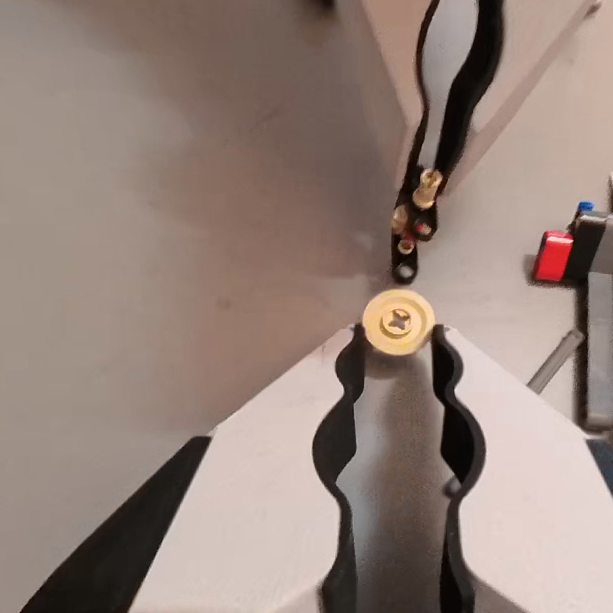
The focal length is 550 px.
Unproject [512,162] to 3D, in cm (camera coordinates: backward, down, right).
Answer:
(-19.3, -5.1, 7.4)

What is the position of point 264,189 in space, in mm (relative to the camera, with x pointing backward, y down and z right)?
(-194, -38, -12)

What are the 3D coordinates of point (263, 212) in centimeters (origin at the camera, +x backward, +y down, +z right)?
(-19.0, -2.9, -1.2)

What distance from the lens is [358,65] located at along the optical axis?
0.431 feet

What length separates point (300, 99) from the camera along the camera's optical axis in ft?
0.689

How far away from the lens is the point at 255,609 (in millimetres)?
64

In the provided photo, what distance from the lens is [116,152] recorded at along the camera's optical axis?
204 millimetres

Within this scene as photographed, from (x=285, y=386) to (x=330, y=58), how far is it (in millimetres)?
154

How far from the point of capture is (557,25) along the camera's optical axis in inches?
4.62

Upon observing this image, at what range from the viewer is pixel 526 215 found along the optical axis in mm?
183

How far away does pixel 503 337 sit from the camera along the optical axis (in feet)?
0.536

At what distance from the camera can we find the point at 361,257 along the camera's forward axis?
0.589 ft

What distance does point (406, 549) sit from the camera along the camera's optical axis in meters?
0.138
